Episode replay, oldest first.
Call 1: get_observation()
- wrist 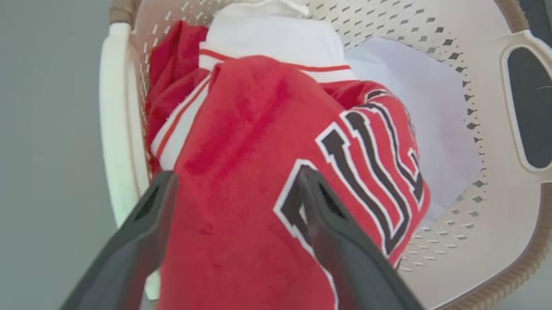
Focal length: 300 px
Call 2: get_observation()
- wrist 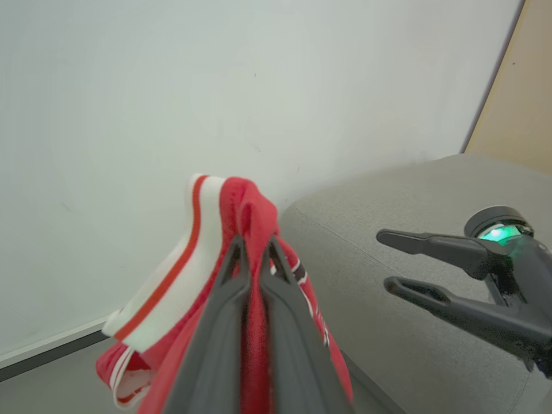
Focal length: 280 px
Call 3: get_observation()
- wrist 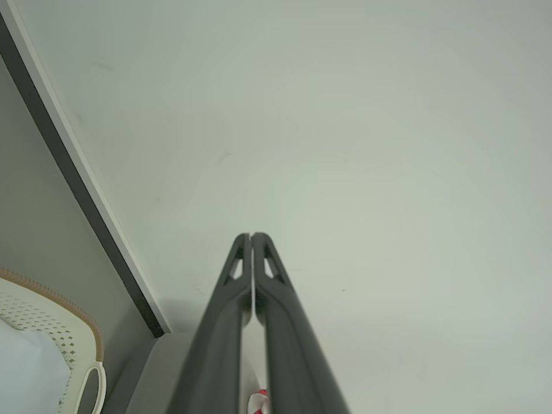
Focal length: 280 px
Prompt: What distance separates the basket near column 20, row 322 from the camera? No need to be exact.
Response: 0.40 m

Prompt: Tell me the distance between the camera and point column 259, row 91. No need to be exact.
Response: 0.53 m

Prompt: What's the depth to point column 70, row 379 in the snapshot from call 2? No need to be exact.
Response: 0.57 m

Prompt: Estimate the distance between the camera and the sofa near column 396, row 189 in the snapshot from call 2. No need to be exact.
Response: 0.81 m

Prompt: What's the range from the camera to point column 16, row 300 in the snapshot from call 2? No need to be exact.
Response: 0.48 m

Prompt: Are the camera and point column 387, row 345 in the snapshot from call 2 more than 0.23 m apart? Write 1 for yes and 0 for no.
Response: 1

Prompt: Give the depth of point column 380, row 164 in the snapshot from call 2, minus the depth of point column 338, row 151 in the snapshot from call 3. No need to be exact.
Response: 0.55 m

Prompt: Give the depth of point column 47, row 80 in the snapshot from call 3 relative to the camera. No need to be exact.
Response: 0.50 m

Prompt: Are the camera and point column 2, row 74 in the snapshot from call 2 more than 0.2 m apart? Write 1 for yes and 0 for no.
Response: 1

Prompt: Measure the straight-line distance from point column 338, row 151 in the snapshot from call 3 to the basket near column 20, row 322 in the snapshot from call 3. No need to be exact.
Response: 0.65 m

